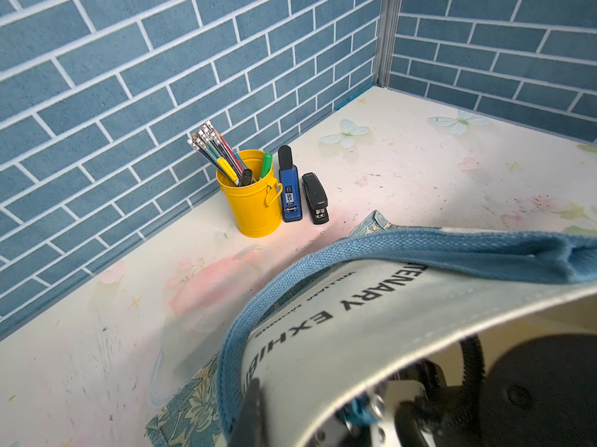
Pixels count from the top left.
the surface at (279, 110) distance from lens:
60.2 cm
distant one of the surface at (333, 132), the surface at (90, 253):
the surface at (333, 132)
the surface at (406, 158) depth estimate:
56.7 cm
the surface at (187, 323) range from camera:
37.2 cm
